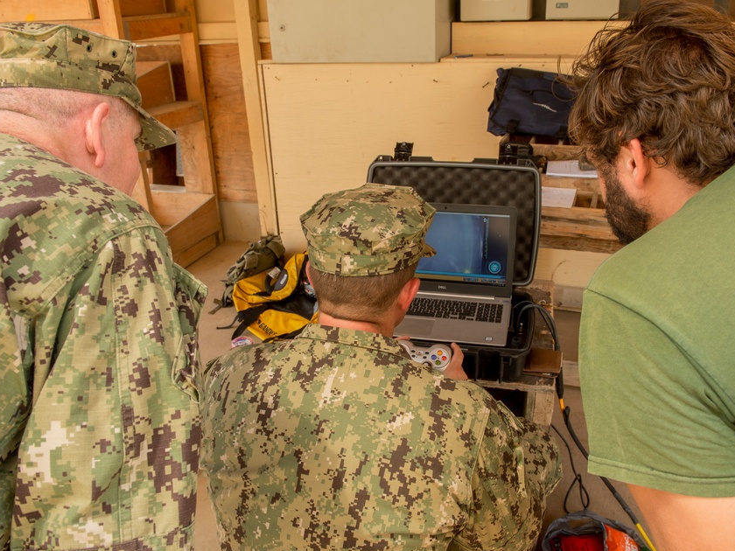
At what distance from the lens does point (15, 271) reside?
75cm

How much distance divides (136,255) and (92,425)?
23 centimetres

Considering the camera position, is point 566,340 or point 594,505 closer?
point 594,505

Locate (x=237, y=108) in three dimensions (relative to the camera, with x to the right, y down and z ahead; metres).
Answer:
(-0.76, -0.98, 3.64)

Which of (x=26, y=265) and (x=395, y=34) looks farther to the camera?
(x=395, y=34)

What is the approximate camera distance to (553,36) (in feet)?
9.11

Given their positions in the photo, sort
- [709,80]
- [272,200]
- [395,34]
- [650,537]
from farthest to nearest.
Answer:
[272,200] → [395,34] → [650,537] → [709,80]

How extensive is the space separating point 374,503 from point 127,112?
2.60 feet

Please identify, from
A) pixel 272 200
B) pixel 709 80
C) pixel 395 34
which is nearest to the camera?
pixel 709 80

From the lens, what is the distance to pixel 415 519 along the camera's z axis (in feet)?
3.57

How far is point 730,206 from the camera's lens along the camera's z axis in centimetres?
80

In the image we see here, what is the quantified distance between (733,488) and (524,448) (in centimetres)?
72

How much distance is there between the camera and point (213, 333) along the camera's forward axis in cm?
304

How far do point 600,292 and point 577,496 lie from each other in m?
1.42

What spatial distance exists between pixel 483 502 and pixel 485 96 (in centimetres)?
197

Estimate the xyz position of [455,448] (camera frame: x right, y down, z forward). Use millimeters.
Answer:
(155, 305, 1089)

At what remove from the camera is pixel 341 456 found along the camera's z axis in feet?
3.53

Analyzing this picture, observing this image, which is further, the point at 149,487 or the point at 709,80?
the point at 709,80

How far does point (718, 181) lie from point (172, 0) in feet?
10.9

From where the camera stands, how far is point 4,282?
738 millimetres

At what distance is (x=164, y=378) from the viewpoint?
832 mm

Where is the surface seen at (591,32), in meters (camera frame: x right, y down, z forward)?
(0.99, -1.07, 2.73)

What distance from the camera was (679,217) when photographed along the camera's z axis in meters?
0.83
